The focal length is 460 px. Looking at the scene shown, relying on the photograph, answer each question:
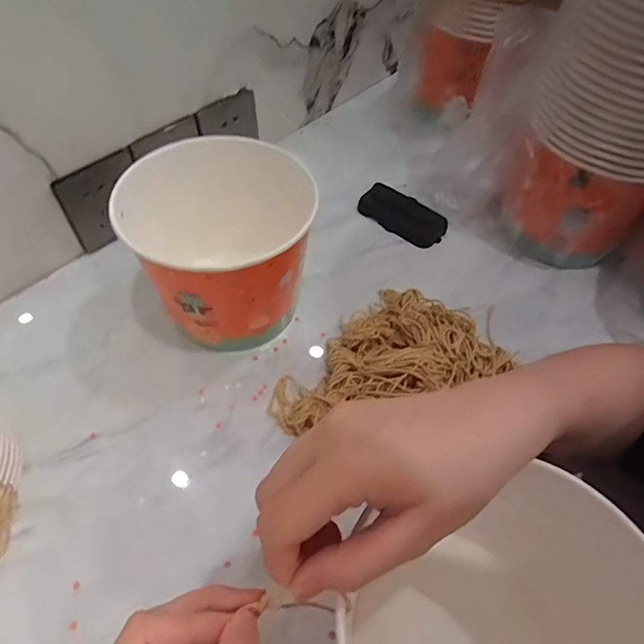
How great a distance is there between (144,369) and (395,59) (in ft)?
2.160

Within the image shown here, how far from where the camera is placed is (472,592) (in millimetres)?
328

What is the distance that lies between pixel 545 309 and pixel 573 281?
47mm

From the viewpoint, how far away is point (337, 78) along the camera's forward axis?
69.1 centimetres

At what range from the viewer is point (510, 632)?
311 mm

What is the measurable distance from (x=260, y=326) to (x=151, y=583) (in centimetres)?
21.6

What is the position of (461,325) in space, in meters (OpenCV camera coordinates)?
(0.129, 0.003, 0.425)

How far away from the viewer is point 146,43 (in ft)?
1.486

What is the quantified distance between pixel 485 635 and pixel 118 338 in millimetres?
392

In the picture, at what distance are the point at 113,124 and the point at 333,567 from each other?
0.455m

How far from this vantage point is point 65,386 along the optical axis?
0.419m

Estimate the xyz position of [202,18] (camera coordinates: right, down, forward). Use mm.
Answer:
(-124, -314, 477)

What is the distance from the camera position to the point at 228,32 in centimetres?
50.1

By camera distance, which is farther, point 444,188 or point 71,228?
point 444,188

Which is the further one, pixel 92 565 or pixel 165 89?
pixel 165 89

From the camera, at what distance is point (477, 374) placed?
0.396 m

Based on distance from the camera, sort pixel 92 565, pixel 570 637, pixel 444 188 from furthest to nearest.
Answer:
pixel 444 188 → pixel 92 565 → pixel 570 637

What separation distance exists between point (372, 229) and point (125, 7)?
1.085ft

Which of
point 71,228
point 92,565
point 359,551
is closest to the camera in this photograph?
point 359,551

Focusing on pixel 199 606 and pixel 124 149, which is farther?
pixel 124 149

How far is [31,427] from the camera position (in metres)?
0.393

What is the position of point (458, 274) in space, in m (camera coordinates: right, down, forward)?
(0.157, -0.055, 0.531)

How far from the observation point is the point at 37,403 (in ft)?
1.335
